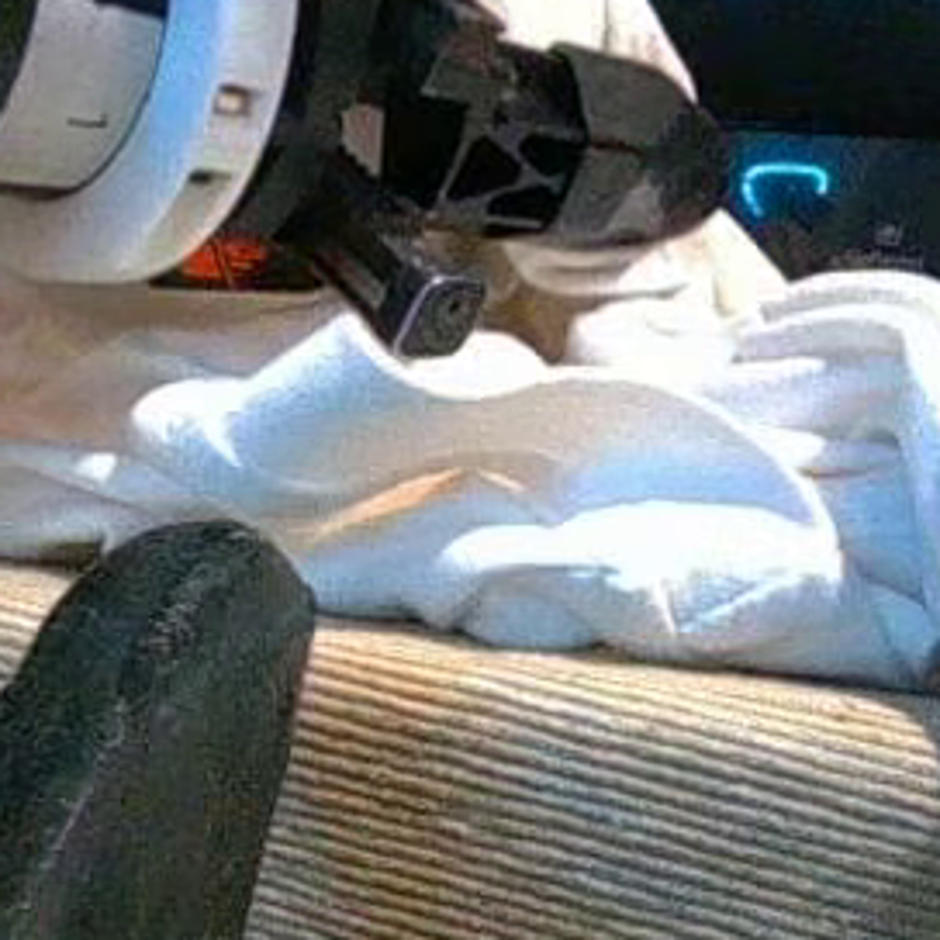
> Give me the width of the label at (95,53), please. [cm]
Approximately 1.2 centimeters.
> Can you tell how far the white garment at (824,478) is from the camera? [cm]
12.5 centimeters or so.
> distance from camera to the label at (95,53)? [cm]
About 13.6 centimeters.
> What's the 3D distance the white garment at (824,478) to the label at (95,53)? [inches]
Straight line: 3.2 inches.
